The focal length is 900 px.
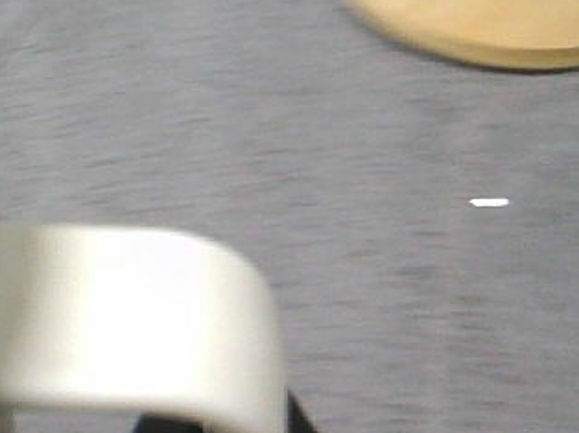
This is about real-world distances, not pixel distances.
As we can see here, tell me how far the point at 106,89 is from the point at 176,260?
0.240 meters

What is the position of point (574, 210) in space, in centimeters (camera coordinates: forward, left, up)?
(26.8, -8.2, 0.2)

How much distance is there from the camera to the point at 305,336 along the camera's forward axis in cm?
23.0

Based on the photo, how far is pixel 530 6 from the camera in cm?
33.0

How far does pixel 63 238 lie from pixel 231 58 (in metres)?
0.253

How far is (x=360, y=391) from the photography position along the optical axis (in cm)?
21.7

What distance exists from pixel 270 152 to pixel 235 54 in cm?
5.9

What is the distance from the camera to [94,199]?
26.7 centimetres

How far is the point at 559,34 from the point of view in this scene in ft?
1.044

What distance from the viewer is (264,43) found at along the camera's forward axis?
1.100ft

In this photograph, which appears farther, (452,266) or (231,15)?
(231,15)

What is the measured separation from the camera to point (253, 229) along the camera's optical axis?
25.9cm

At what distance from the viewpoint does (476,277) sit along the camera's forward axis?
0.811 feet

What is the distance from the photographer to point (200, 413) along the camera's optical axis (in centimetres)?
7.3

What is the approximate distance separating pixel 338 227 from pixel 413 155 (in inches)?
1.66

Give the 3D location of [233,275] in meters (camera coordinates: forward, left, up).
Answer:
(0.083, 0.005, -0.005)

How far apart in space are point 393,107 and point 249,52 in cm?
6.0

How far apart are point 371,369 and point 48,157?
12.6 centimetres

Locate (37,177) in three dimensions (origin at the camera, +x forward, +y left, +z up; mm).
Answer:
(274, 78, 12)

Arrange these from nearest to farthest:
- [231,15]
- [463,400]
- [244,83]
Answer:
[463,400] → [244,83] → [231,15]

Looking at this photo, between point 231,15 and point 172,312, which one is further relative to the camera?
point 231,15

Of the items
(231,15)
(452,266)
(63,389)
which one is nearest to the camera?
(63,389)

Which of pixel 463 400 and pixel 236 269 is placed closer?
pixel 236 269
